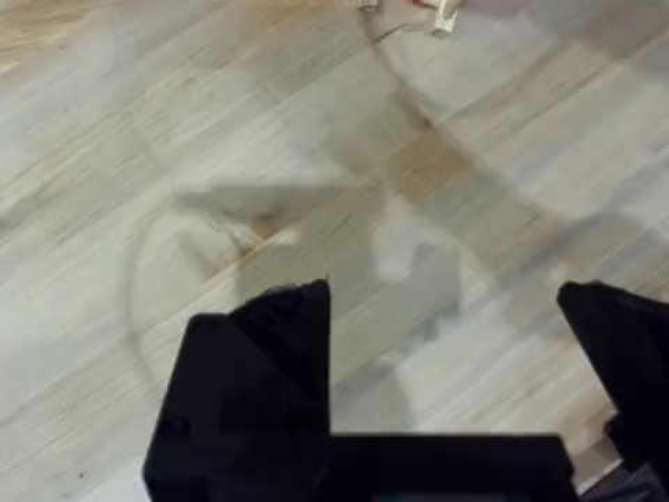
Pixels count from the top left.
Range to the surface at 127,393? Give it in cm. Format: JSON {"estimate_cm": 42.1}
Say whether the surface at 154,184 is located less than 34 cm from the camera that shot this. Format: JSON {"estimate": false}
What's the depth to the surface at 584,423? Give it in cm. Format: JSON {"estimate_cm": 47.3}
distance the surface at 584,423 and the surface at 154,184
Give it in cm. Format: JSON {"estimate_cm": 44.3}
